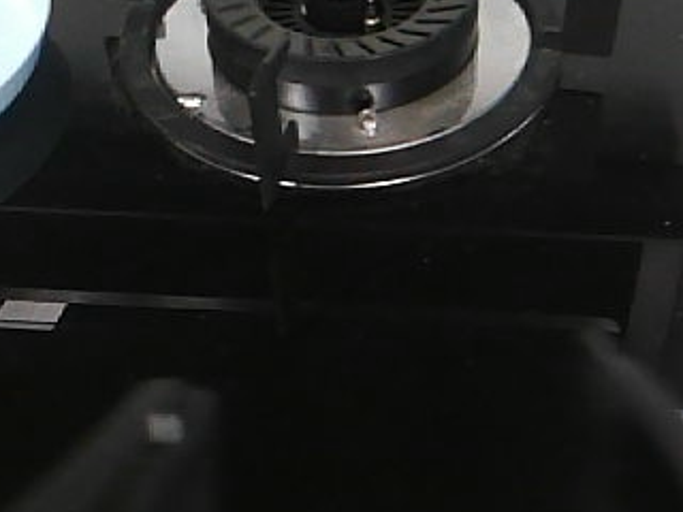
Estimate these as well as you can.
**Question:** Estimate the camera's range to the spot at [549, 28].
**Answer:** Approx. 40.6 centimetres

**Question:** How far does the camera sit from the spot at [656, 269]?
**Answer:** Approx. 34.1 centimetres

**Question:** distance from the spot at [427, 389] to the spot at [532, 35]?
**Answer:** Approx. 16.7 centimetres

